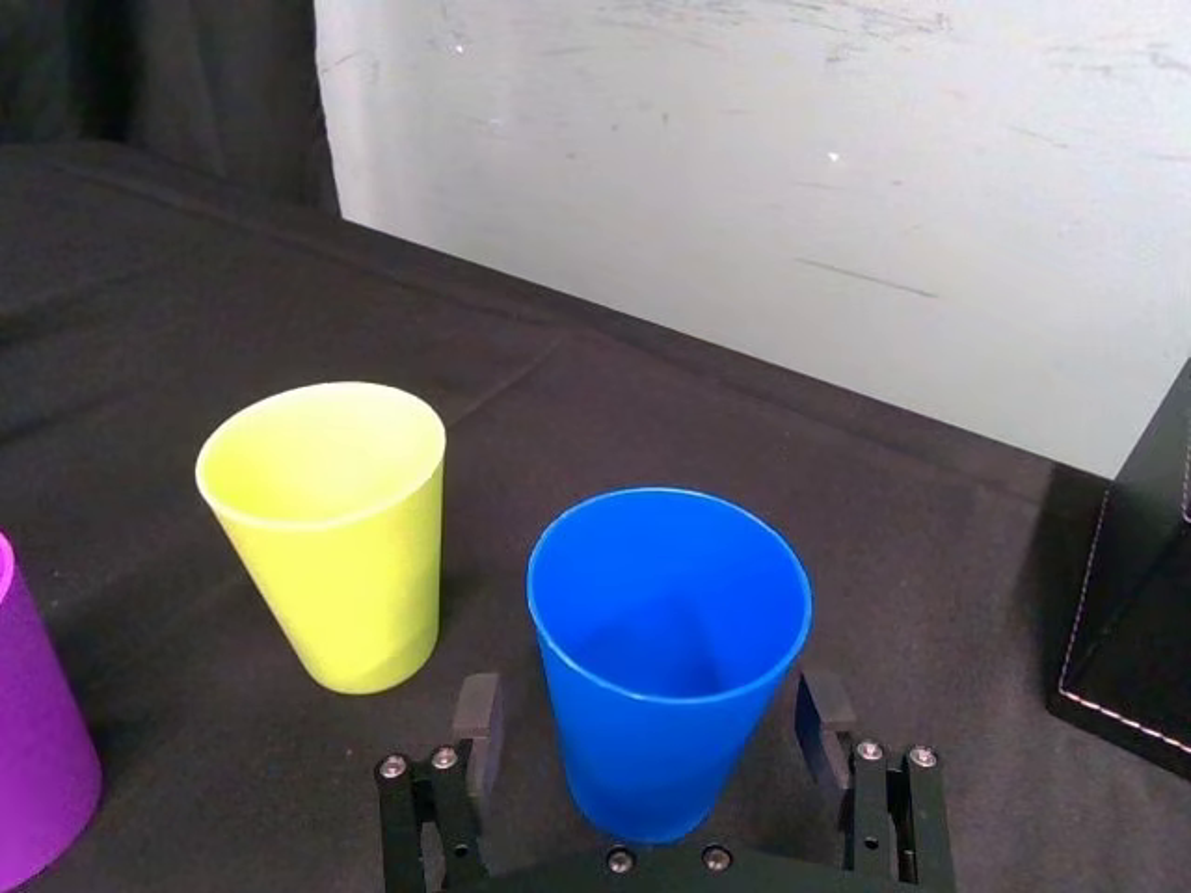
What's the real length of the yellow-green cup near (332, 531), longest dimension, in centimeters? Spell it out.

nine centimetres

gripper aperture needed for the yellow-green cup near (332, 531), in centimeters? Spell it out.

six centimetres

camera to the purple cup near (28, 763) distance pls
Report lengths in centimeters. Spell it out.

seventeen centimetres

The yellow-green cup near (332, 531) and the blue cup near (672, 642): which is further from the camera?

the blue cup

